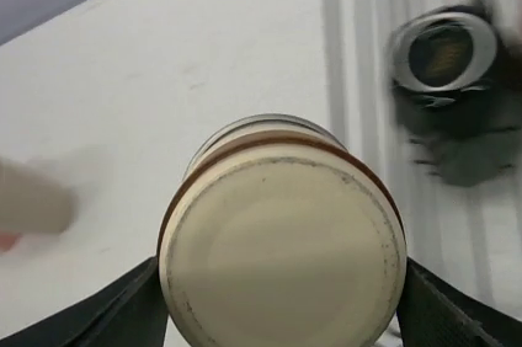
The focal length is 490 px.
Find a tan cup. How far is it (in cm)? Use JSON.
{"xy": [3, 195], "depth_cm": 47.9}
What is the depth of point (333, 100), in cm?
43.3
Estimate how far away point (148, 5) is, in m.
0.596
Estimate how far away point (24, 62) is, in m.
0.705
